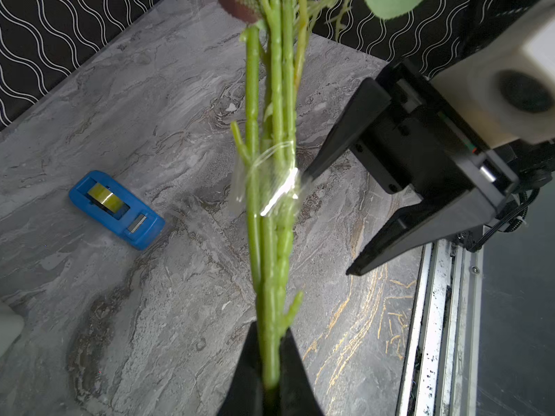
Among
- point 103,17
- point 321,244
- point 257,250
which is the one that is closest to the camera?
point 257,250

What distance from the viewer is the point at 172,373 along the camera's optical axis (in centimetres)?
29.0

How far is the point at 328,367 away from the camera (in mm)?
307

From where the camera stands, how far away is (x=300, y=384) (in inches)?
2.56

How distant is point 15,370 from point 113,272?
0.132 metres

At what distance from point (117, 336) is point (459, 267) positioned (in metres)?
0.490

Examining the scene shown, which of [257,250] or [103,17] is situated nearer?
[257,250]

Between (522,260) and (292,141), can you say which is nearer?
(292,141)

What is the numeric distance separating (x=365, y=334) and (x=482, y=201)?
25.2 cm

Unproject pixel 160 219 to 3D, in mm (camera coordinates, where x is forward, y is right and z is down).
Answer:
(332, -168, 15)

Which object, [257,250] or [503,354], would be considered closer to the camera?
[257,250]

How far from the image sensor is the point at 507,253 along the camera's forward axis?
381mm

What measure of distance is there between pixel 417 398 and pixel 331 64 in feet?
1.814

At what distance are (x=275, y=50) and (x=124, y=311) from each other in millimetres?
348

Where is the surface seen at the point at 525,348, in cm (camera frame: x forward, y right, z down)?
(33.4, 33.9, 18.0)

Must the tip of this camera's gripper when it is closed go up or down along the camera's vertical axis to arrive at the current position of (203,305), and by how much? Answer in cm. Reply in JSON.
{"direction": "down", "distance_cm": 7.6}

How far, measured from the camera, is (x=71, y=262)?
0.317 m

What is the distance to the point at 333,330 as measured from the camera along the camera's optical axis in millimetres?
323

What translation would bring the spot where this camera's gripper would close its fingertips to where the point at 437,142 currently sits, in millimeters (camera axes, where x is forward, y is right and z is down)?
(37, 94, -82)

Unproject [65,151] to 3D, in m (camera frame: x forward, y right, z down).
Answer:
(0.370, -0.346, -0.086)

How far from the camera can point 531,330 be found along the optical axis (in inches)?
13.49

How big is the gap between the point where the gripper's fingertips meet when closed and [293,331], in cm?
24.6

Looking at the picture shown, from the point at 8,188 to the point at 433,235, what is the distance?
537mm

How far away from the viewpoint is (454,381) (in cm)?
31.3

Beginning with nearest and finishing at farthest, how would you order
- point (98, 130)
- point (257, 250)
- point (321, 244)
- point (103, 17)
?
point (257, 250) < point (321, 244) < point (98, 130) < point (103, 17)

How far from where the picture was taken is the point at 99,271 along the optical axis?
0.317 m

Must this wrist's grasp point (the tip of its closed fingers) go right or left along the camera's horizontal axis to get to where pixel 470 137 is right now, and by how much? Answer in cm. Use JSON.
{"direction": "right", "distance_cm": 11.6}
